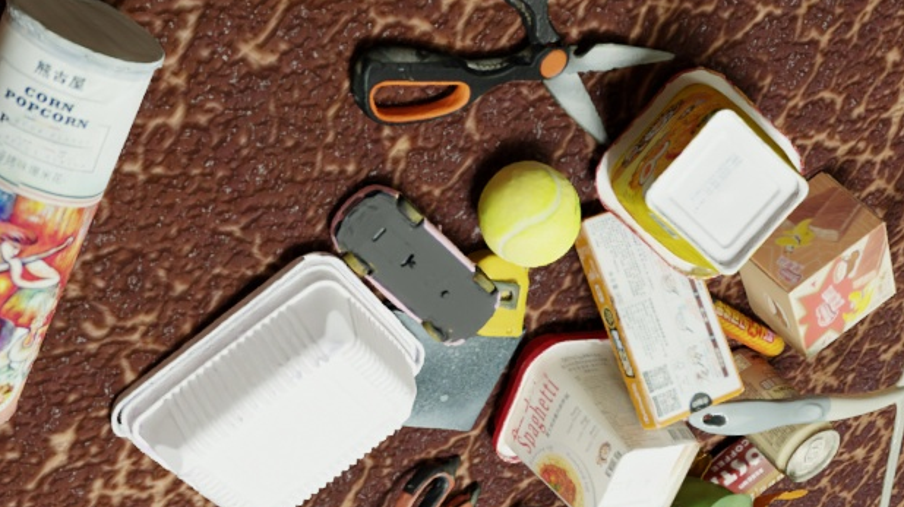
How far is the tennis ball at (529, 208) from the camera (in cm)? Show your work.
Edge pixels: (529, 160), (529, 269)
Actual span ≈ 6.9 cm
Span in pixels = 269 - 160 = 109 px
Focal length ≈ 1340 px
Depth = focal length · actual span / span in pixels = 1340 · 6.9 / 109 = 84.8 cm
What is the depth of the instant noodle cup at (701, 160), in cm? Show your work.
Edge pixels: (636, 119), (768, 238)
Actual span ≈ 11.3 cm
Span in pixels = √((768 - 636)² + (238 - 119)²) = 178 px
Depth = focal length · actual span / span in pixels = 1340 · 11.3 / 178 = 85.1 cm
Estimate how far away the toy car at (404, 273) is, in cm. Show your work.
Edge pixels: (344, 202), (486, 324)
Actual span ≈ 11.7 cm
Span in pixels = √((486 - 344)² + (324 - 202)²) = 187 px
Depth = focal length · actual span / span in pixels = 1340 · 11.7 / 187 = 83.8 cm
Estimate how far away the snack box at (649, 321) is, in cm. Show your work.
Edge pixels: (606, 212), (684, 419)
Actual span ≈ 15.4 cm
Span in pixels = √((684 - 606)² + (419 - 212)²) = 221 px
Depth = focal length · actual span / span in pixels = 1340 · 15.4 / 221 = 93.4 cm
